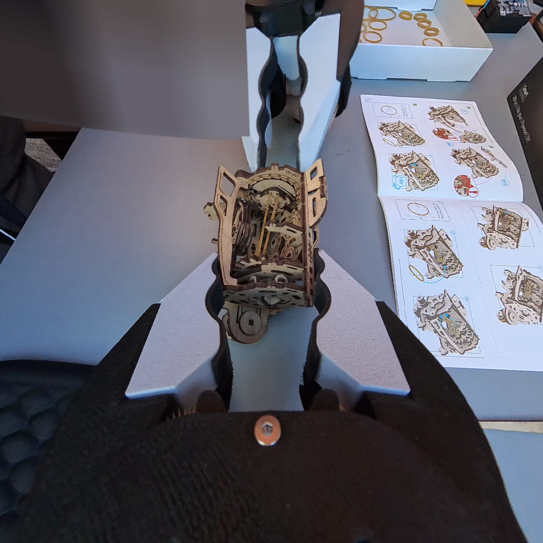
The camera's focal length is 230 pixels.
**Question:** What depth does the camera see the point at 359,305 at? In centimeters, please. Format: JSON
**Answer:** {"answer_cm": 9.0}

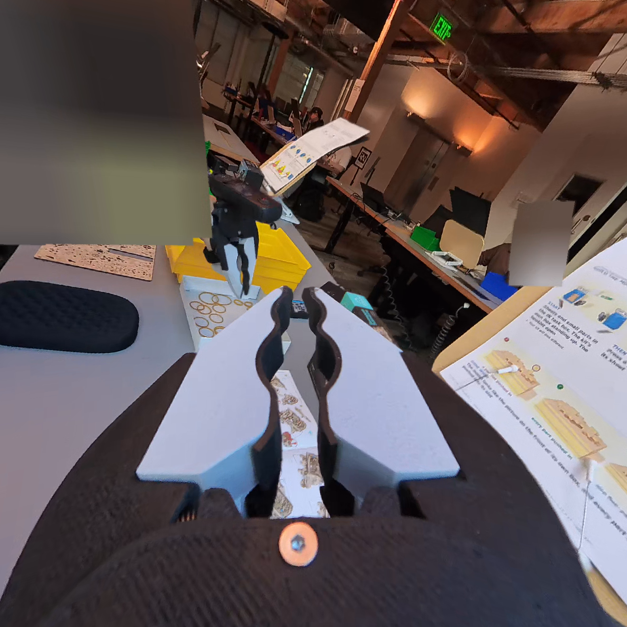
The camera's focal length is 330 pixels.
**Question:** What depth does the camera see the point at 378,299 at? In centimeters, please. Format: JSON
**Answer:** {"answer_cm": 305.4}

